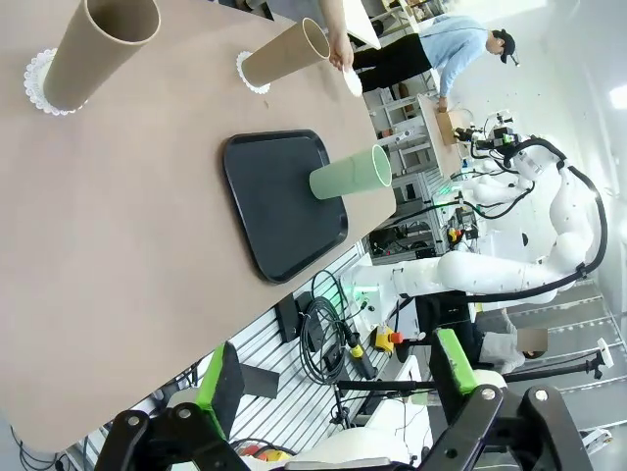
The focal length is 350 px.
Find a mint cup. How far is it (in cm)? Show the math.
Pixel: (362, 172)
Edges: (309, 180), (389, 164)
Apparent size = √((389 - 309)² + (180 - 164)²) = 82 px
Physical size ≈ 17.2 cm
Distance = focal length × physical size / apparent size = 350 × 17.2 / 82 = 73.4 cm
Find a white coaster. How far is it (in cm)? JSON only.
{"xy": [262, 90], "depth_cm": 67.4}
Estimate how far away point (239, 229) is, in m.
0.558
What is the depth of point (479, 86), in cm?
432.2
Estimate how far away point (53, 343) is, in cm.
29.0
